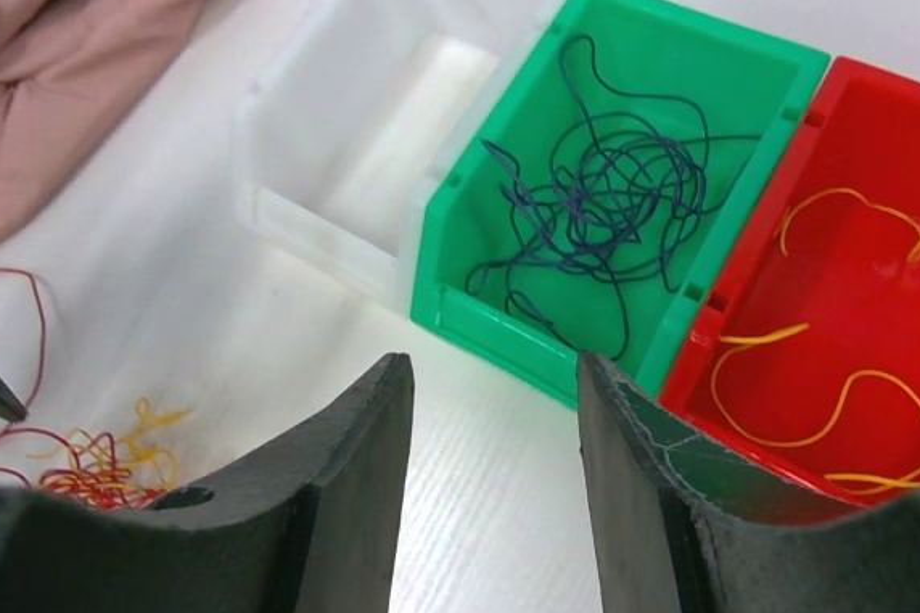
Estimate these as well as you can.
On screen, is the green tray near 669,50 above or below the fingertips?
above
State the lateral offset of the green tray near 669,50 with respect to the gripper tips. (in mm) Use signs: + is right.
83
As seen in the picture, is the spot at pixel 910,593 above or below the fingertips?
below
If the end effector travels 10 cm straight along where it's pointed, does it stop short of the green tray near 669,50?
yes
